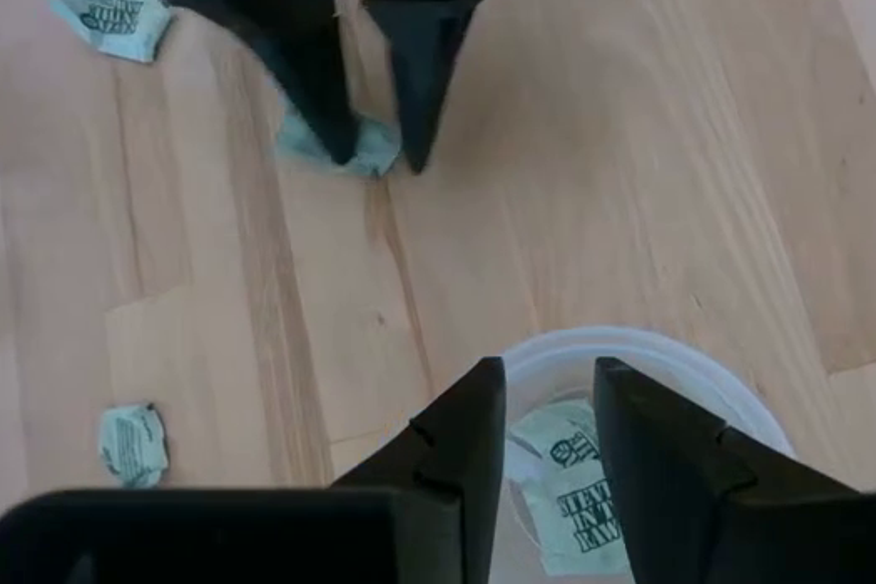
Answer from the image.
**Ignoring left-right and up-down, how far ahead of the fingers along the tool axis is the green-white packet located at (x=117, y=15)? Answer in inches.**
7.2

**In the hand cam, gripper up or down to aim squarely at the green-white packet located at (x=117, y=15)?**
up

